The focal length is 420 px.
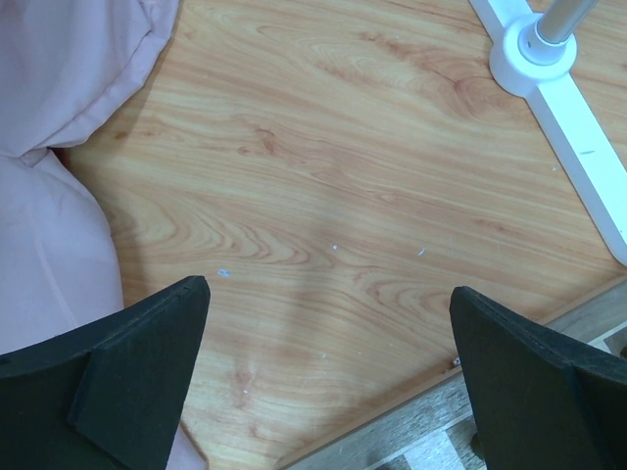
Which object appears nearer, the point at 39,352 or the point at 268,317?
the point at 39,352

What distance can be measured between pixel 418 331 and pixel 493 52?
22.7 cm

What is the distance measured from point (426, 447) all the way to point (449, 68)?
0.931 ft

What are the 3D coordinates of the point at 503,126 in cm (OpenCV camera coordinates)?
(15.0, -8.6, 32.9)

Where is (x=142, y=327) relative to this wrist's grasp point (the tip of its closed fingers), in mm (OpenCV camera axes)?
(-46, 2, -48)

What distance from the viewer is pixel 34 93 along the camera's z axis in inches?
11.41

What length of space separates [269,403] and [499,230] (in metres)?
0.209

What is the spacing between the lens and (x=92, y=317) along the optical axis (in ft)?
0.859

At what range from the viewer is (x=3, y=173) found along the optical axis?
25.3cm

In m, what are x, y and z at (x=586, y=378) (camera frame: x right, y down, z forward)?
(0.046, 0.024, 0.068)

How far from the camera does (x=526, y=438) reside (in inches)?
3.45

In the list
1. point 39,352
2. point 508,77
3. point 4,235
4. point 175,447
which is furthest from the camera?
point 508,77

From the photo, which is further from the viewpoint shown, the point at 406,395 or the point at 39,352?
the point at 406,395

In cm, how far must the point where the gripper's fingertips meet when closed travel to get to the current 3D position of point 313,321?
15.9

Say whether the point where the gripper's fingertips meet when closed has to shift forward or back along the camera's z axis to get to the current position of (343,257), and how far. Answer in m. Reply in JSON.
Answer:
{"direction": "forward", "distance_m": 0.162}

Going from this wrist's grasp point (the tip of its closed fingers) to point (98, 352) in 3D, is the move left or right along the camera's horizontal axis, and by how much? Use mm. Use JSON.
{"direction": "left", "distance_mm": 47}

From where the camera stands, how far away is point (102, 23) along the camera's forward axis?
0.303 meters

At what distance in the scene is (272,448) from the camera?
0.938 feet

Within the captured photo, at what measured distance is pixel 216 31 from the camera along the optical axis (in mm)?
349

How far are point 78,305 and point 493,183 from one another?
0.300m

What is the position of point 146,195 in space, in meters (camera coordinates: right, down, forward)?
(-0.125, -0.030, 0.323)

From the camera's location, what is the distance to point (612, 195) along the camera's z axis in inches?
11.67

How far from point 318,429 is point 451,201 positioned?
0.191 meters

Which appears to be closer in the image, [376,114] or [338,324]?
[338,324]

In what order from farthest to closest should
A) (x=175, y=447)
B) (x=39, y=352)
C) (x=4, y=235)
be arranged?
(x=175, y=447) > (x=4, y=235) > (x=39, y=352)

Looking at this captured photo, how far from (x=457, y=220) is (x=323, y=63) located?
0.165 metres

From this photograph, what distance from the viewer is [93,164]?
0.328 m
